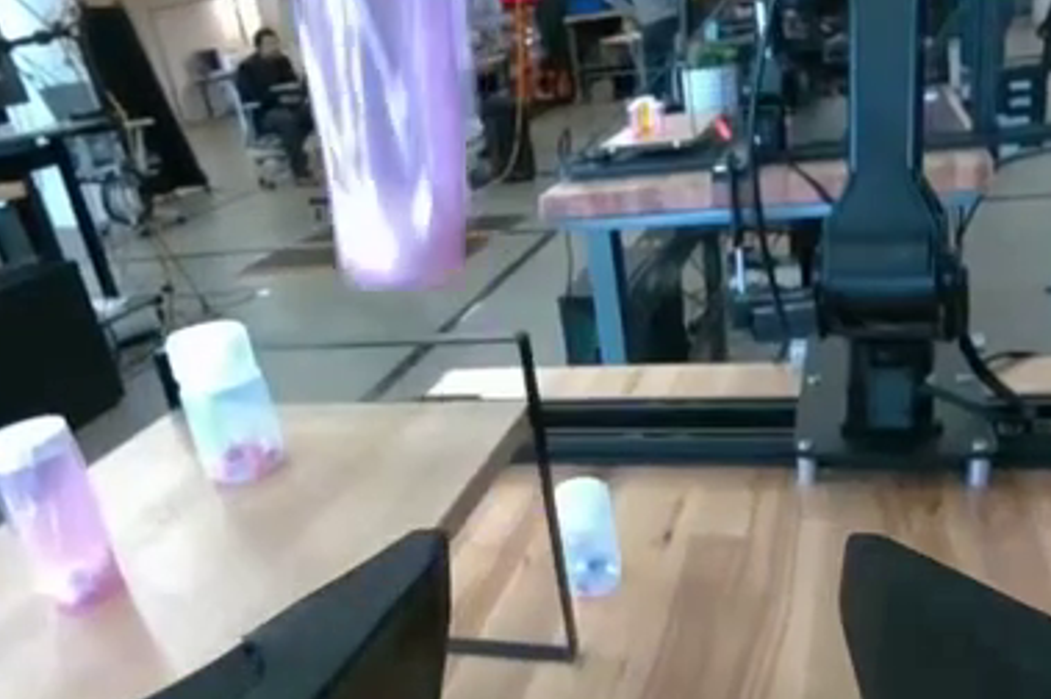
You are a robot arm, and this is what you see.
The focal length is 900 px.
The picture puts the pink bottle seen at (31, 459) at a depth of 287 millimeters.
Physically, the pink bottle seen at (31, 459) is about 64 millimeters in length.
